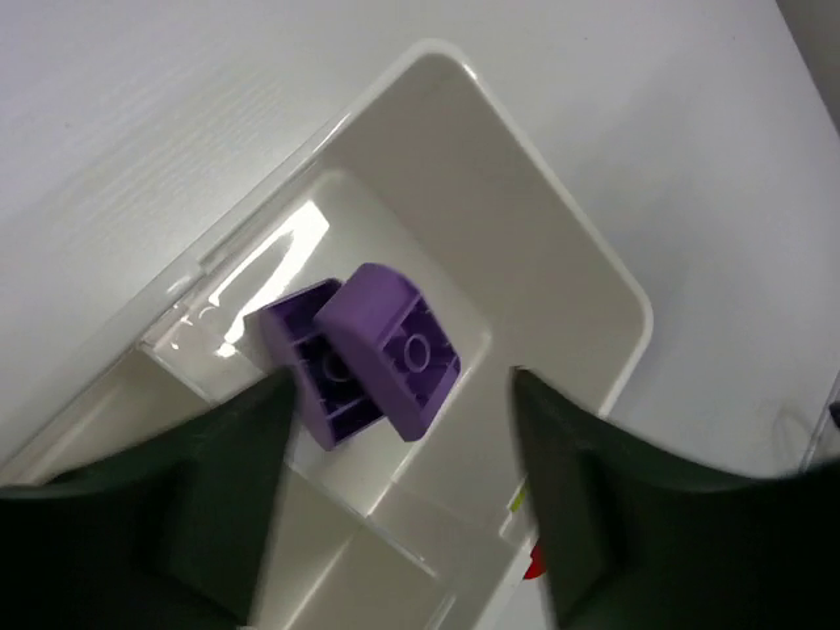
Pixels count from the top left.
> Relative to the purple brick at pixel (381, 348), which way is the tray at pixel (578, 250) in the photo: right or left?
right
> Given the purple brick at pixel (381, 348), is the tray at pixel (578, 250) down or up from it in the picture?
up
